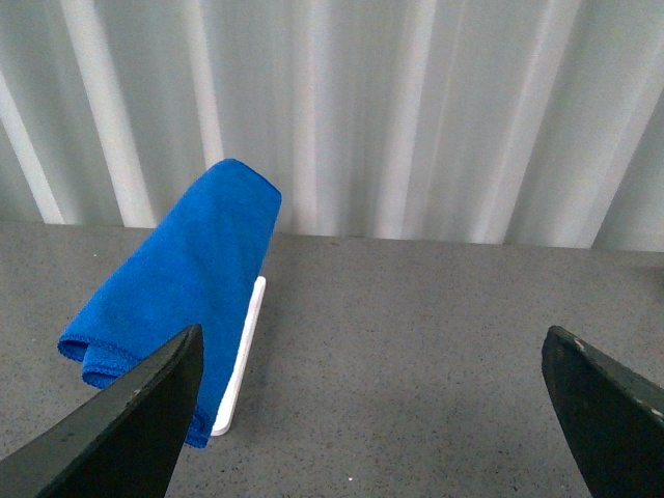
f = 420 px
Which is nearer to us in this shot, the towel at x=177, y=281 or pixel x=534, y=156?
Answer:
The towel at x=177, y=281.
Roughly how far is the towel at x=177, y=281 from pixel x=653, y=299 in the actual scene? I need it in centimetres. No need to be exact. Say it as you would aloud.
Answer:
Sixty-four centimetres.
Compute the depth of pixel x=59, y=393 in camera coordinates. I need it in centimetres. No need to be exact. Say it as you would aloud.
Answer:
Forty-one centimetres.
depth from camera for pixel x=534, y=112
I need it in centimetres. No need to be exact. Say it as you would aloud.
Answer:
Fifty-eight centimetres.
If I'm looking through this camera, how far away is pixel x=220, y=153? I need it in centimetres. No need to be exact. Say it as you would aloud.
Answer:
Sixty-two centimetres.
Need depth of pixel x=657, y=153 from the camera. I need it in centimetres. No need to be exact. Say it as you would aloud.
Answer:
Sixty-two centimetres.
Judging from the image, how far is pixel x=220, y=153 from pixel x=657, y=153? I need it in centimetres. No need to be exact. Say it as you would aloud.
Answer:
Sixty-six centimetres.
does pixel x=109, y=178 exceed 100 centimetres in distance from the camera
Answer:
Nope.
